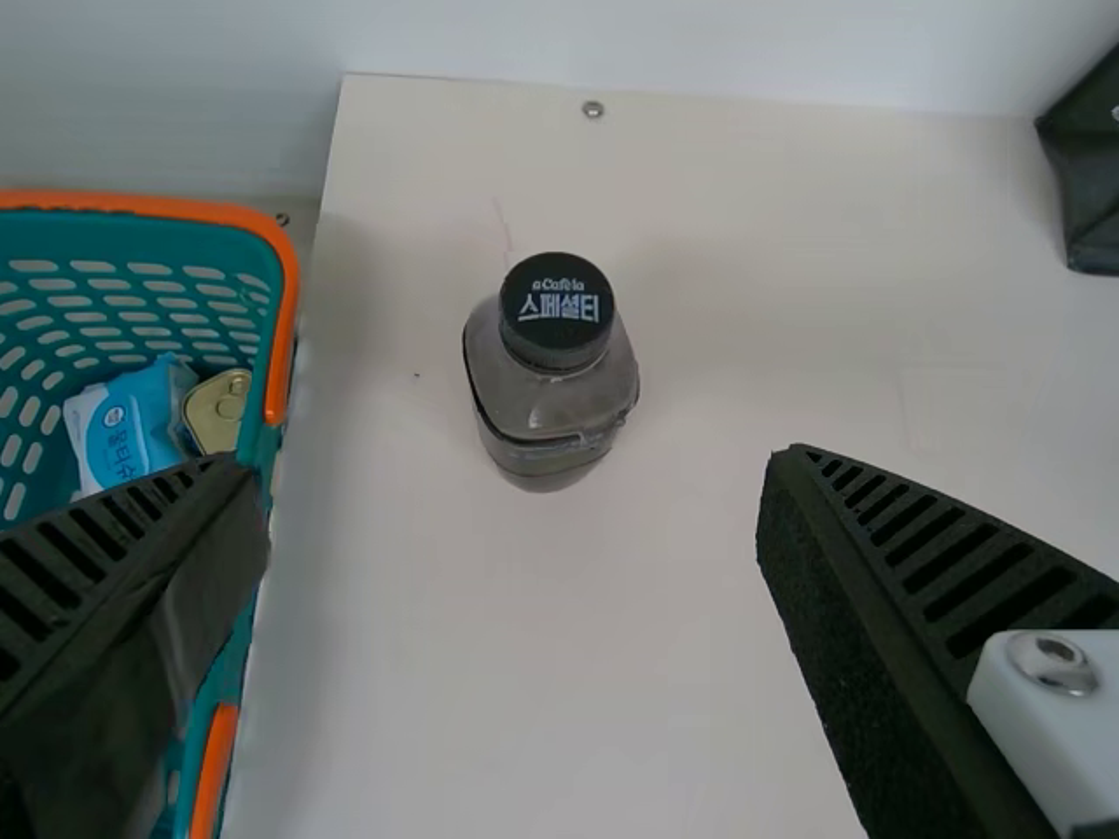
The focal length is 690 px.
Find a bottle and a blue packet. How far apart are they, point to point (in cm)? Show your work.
Bottle: at (551, 394), depth ≈ 24.7 cm
Blue packet: at (132, 429), depth ≈ 45.2 cm
Difference in the image plane ≈ 28.4 cm
Depth difference = 45.2 - 24.7 = 20.5 cm
Total distance = sqrt(difference in the image plane^2 + depth difference^2) = sqrt(28.4^2 + 20.5^2) = 35.0 cm
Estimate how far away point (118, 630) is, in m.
0.07
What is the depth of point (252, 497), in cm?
10.9
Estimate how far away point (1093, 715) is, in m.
0.06
